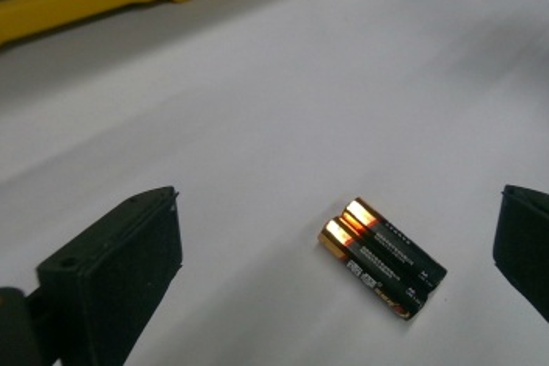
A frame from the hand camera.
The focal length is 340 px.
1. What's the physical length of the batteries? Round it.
0.05 m
